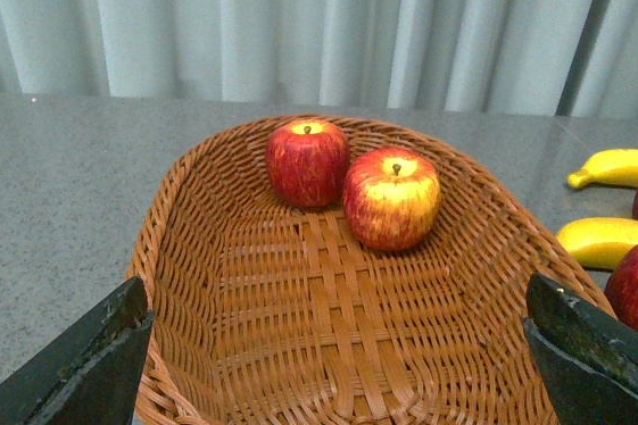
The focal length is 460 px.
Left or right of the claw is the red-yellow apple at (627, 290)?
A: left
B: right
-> B
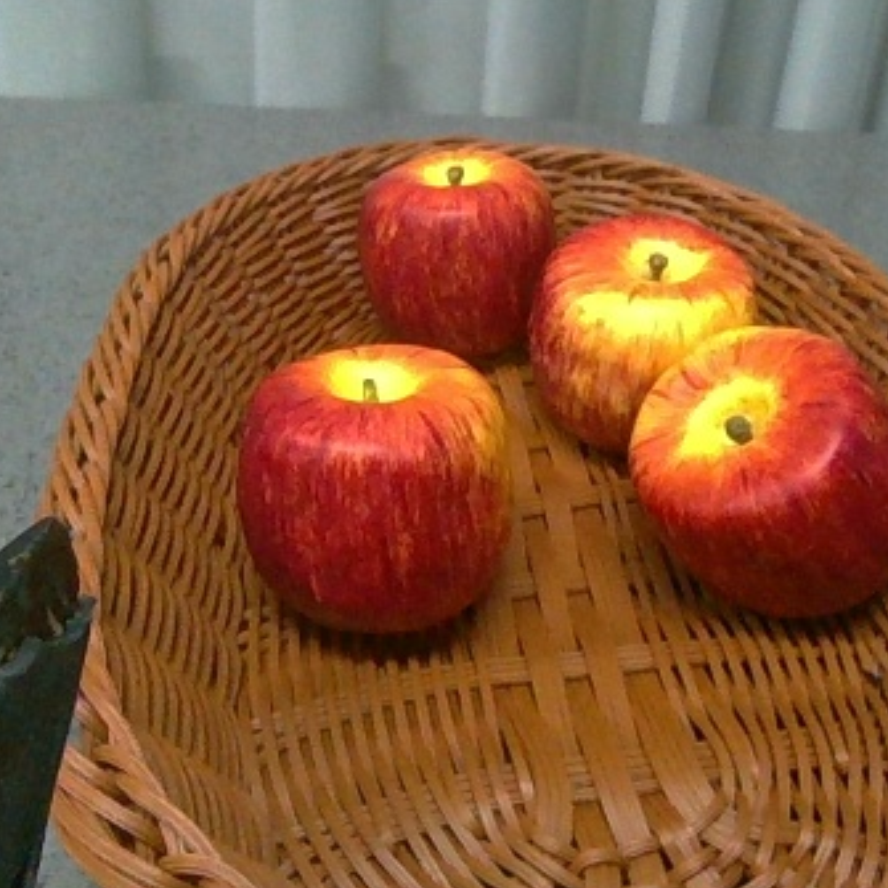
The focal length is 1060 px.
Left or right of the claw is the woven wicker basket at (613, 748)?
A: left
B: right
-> B
